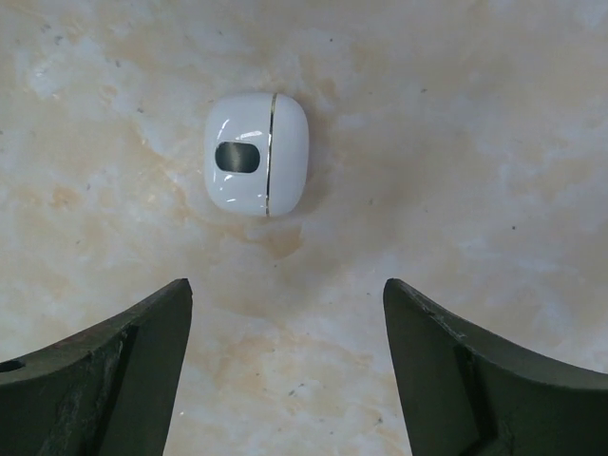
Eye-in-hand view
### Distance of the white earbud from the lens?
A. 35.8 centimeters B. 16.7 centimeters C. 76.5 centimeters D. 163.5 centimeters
B. 16.7 centimeters

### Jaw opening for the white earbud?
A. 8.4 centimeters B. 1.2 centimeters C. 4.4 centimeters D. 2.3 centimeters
C. 4.4 centimeters

